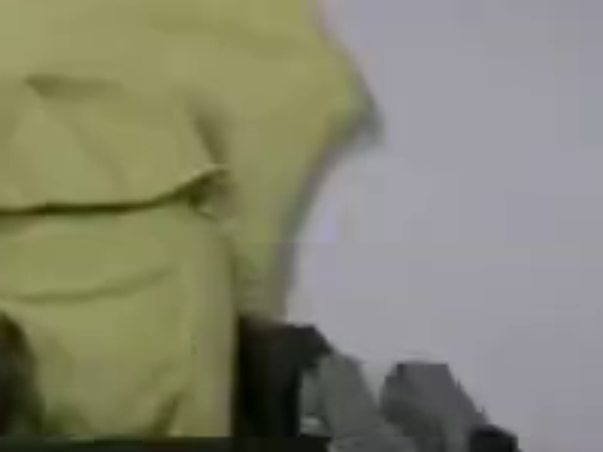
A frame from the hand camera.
The distance from the camera to the point at (498, 113) comes out to 35.4 cm.
The point at (274, 50) lies at roughly 36.1 cm from the camera.
Between the point at (204, 377) and the point at (334, 31), the greater distance from the camera belongs to the point at (334, 31).
The depth of the point at (174, 253) is 26.0 cm.
The Euclidean distance from the point at (274, 50) to the point at (174, 253) measures 12.5 cm.
